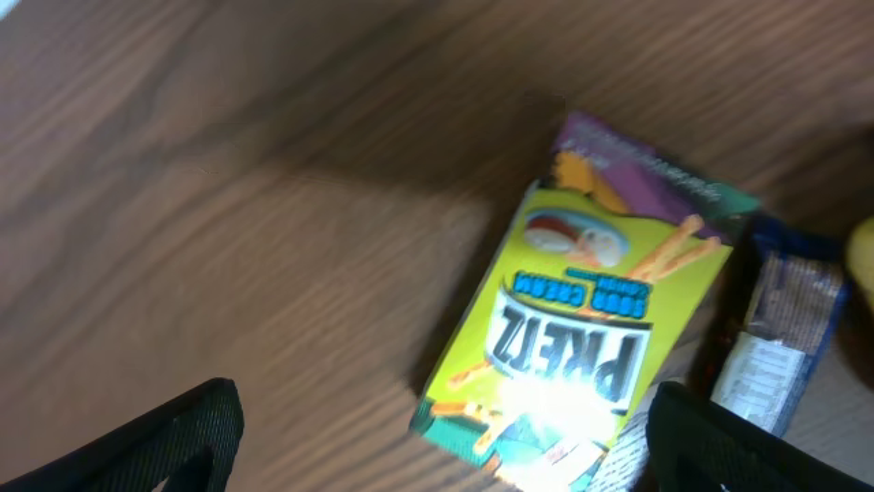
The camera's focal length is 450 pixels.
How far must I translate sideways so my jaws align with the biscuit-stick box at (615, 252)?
69 mm to the right
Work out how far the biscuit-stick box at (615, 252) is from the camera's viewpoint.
about 174 mm
